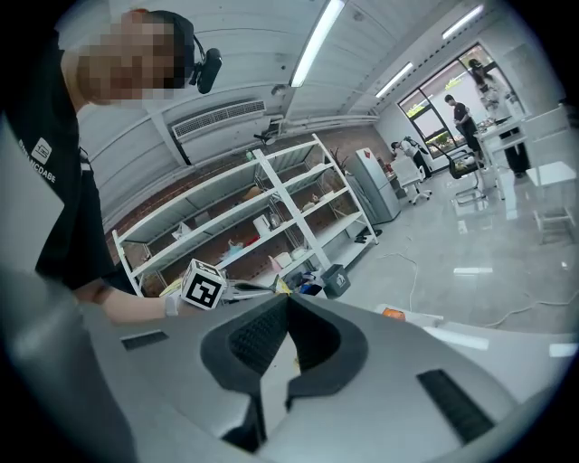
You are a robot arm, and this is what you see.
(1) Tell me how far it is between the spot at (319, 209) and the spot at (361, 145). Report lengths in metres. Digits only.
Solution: 2.5
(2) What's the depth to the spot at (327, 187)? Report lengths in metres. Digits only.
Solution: 2.5
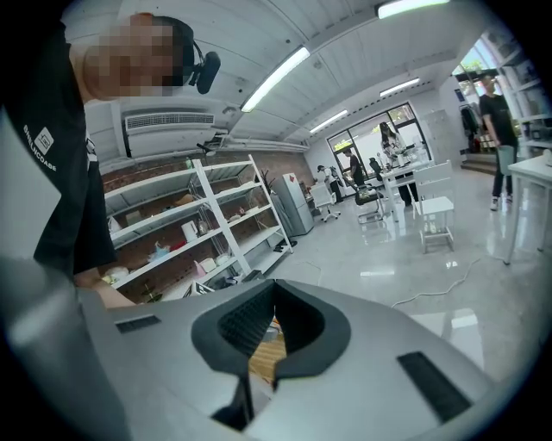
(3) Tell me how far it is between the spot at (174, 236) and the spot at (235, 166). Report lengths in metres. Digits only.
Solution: 1.4
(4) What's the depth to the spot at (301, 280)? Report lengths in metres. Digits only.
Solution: 1.5
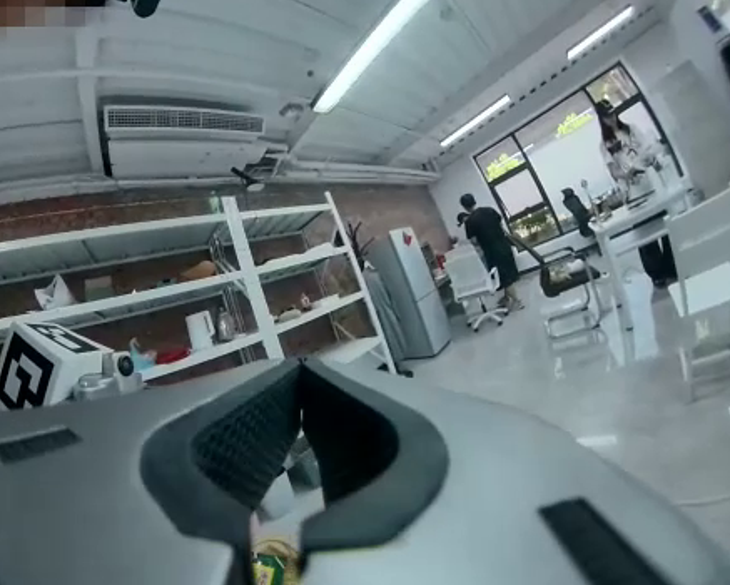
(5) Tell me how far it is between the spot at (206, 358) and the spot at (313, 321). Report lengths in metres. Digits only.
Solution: 1.3
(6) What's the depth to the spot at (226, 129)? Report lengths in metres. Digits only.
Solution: 1.5
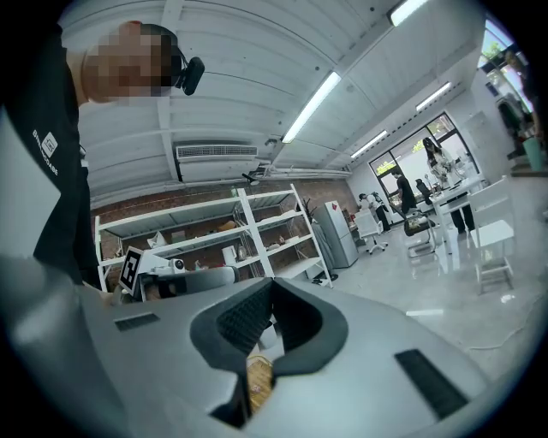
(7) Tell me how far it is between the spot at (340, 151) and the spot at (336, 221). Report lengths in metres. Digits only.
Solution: 1.9
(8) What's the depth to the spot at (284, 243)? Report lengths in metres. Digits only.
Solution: 1.9
